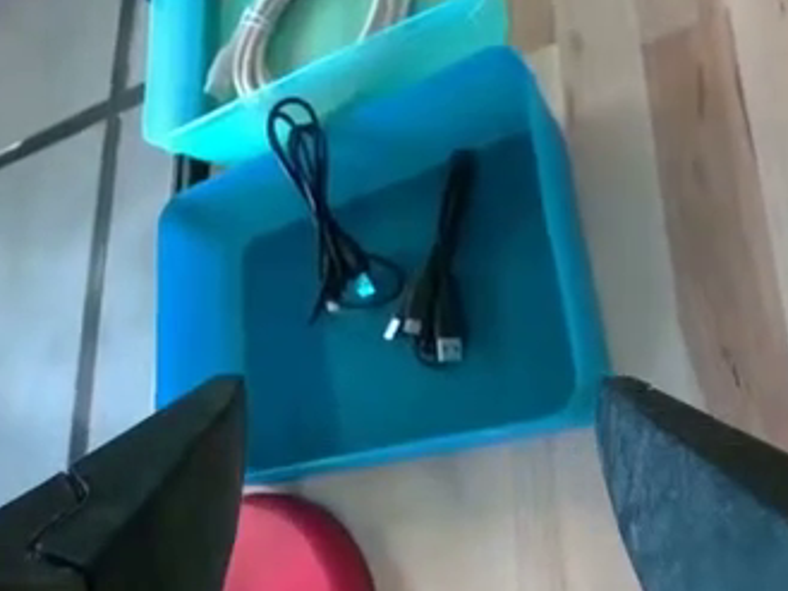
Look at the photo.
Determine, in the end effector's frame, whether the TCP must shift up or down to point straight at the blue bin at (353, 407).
down
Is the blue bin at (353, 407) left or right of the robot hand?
left
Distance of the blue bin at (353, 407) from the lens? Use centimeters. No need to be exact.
~45 cm
